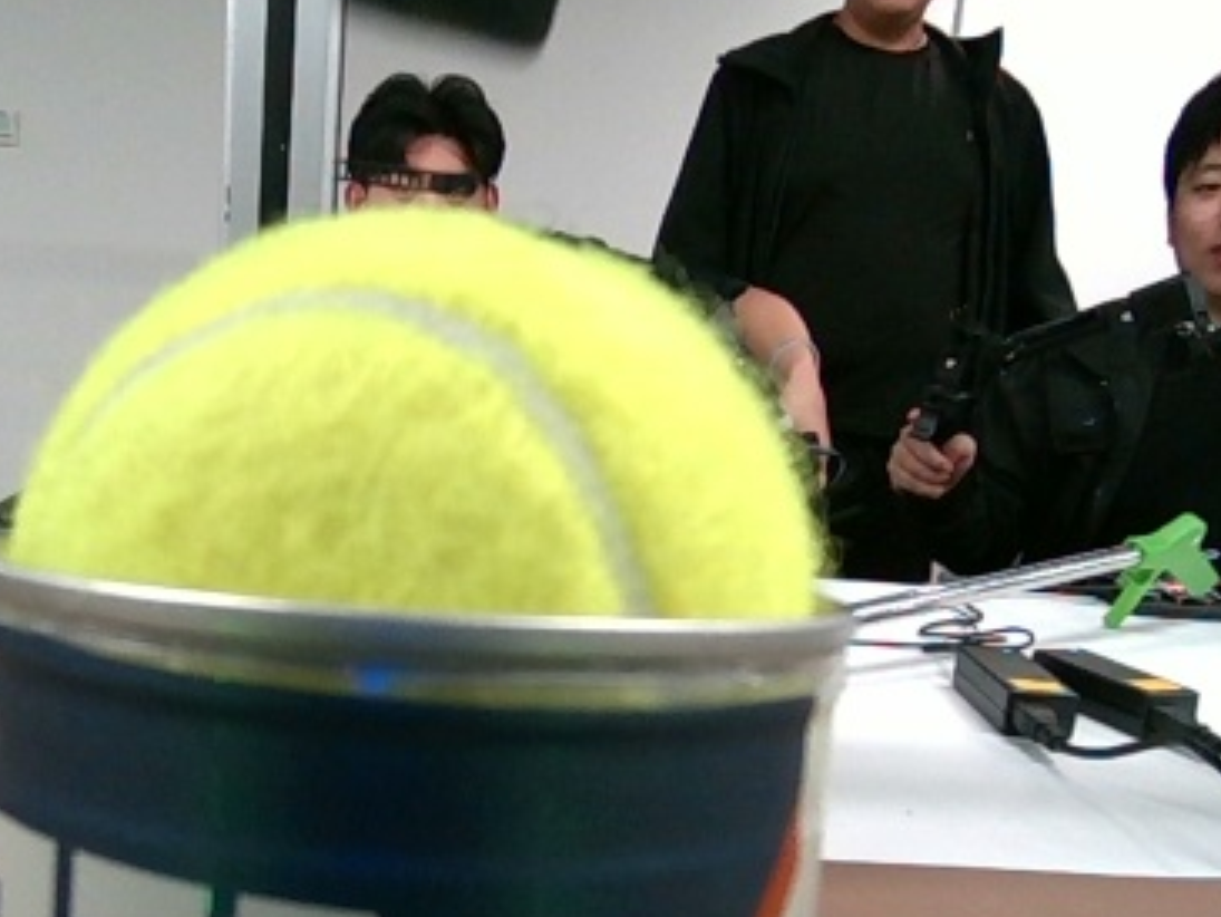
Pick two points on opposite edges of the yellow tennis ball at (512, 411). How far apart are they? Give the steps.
Actual span ≈ 5.7 cm
Edge pixels: (61, 402), (773, 417)
Span in the image = √((773 − 61)² + (417 − 402)²) = 712 px
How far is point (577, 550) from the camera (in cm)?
8.8
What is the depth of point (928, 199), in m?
1.671
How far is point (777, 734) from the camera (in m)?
0.092
